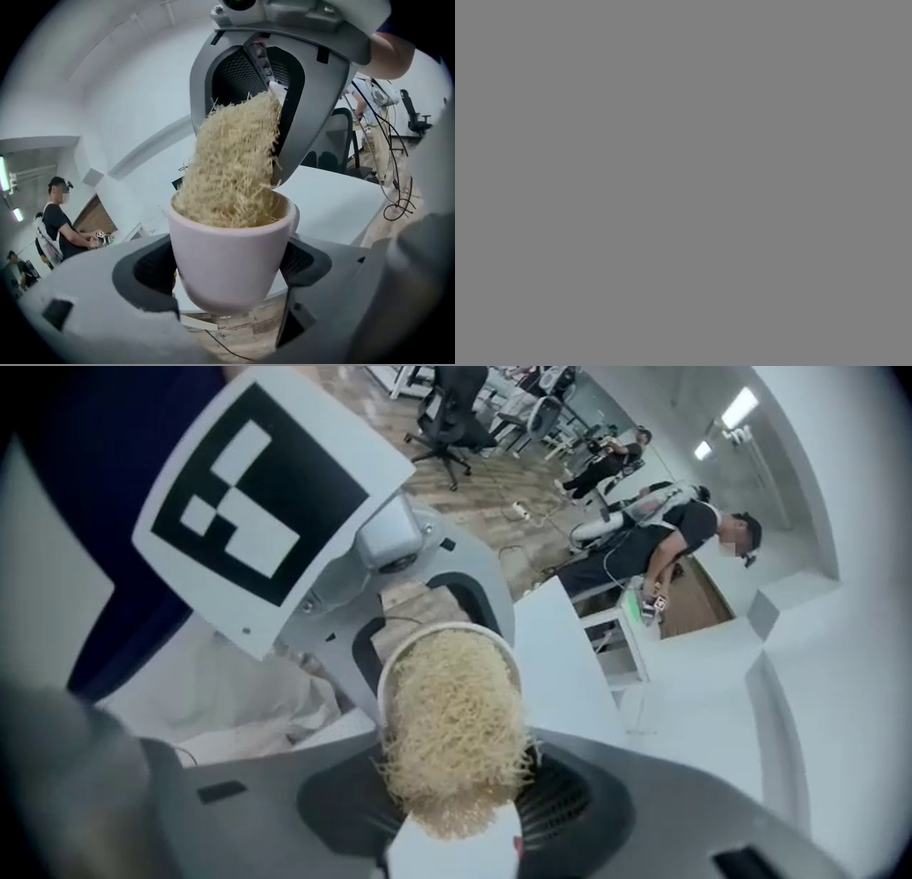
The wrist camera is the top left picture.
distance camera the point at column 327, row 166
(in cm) Approximately 55.4 cm.
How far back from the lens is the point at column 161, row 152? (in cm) Estimated at 106.5 cm.
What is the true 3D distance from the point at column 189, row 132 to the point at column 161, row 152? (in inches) Around 15.4 in.
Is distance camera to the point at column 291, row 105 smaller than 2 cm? nope
